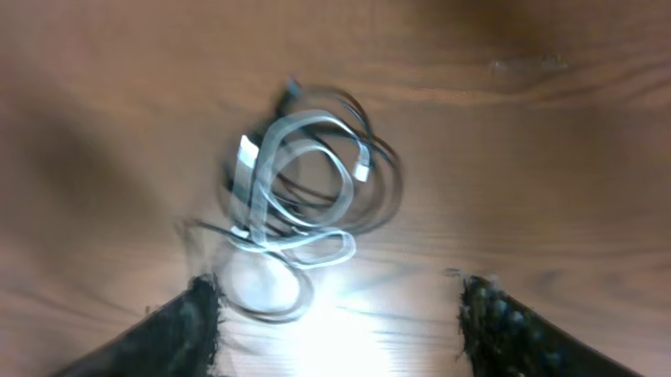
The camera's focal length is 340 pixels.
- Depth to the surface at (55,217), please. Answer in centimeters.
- 41.6 centimeters.
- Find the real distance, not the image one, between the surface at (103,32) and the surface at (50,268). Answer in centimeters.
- 29.6 centimeters.
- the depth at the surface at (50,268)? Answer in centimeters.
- 42.1 centimeters.
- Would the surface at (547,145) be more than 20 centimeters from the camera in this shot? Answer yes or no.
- Yes.
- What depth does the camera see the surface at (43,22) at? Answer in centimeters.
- 40.0 centimeters.
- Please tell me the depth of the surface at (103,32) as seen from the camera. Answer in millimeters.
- 396 millimeters.
